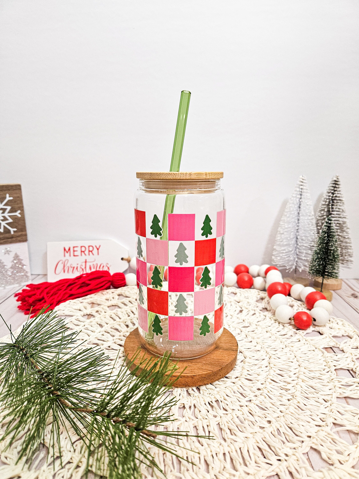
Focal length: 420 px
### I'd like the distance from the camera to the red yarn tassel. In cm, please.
49.4cm.

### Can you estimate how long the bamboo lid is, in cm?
6.6cm.

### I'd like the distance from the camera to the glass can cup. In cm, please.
33.5cm.

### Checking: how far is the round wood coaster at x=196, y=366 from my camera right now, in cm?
33.4cm.

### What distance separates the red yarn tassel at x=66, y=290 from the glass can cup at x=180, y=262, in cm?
21.2cm.

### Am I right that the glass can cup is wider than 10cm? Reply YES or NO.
NO.

